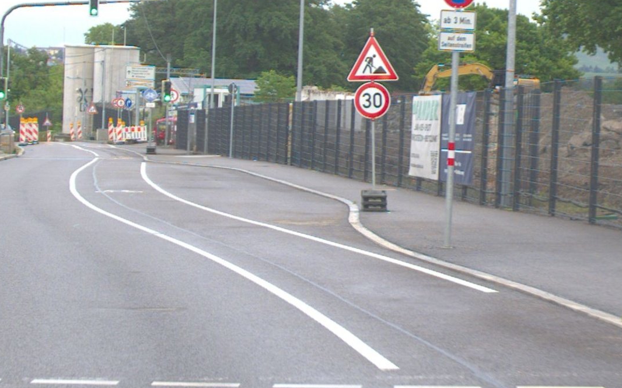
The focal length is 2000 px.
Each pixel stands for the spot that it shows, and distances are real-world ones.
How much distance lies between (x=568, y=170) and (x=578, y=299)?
14479 millimetres

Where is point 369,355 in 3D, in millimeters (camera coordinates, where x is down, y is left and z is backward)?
(1033, -378, -12881)

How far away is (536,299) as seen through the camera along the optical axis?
16900mm

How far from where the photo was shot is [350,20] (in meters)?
32.7

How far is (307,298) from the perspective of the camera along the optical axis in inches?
671

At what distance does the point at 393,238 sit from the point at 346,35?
871 centimetres

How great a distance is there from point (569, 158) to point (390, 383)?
1953 centimetres

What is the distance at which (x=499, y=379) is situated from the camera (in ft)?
39.1

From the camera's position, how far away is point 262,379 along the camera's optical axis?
11.8 meters

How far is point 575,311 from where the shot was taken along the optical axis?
15845 millimetres

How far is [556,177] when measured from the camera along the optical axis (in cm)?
3224

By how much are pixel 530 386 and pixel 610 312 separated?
158 inches

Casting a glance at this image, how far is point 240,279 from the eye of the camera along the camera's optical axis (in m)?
18.9

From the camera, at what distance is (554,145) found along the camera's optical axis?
105ft

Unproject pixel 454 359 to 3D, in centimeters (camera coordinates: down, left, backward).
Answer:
(104, -91, -1270)

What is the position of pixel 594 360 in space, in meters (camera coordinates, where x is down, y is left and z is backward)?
(1.04, -1.79, -12.62)
